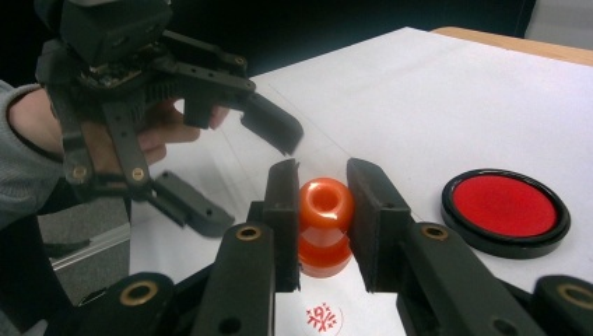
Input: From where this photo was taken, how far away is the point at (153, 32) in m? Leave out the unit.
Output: 0.156
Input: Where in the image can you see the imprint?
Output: (320, 317)
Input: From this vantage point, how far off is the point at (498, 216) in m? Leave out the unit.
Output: 0.187
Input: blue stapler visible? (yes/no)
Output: no
